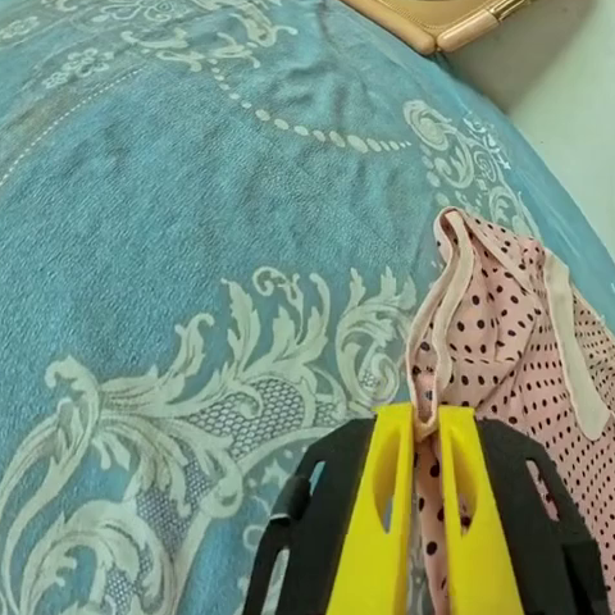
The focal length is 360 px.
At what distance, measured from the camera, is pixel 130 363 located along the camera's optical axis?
14.7 centimetres

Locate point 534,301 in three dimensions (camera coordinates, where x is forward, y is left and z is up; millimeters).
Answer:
(291, -205, 16)

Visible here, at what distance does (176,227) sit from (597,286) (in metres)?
0.635

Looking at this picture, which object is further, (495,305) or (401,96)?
(401,96)

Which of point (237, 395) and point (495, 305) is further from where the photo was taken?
point (495, 305)

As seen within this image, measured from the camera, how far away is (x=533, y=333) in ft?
0.947

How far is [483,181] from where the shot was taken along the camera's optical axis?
40.4cm

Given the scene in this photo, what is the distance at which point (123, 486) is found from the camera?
0.398 ft

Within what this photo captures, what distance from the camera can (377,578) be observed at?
5.6cm

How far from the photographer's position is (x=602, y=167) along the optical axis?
569mm

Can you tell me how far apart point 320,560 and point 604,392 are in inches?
19.00

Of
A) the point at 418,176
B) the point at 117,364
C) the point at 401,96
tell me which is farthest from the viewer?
the point at 401,96

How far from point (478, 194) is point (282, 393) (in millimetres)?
336

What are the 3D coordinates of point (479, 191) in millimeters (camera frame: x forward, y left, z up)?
(383, -185, 144)

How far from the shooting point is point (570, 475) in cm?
24.2

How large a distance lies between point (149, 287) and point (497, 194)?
0.410 metres

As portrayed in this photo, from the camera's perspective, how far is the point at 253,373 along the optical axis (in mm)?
168

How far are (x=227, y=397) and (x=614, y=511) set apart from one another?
0.418 metres

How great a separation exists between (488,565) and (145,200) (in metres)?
0.212

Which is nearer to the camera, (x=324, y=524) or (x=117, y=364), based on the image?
(x=324, y=524)

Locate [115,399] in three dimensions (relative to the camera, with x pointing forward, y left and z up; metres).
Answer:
(0.137, 0.078, -0.030)

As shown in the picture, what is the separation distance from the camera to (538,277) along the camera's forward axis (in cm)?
33.9

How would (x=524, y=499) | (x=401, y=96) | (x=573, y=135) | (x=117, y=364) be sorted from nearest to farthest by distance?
(x=524, y=499) → (x=117, y=364) → (x=401, y=96) → (x=573, y=135)
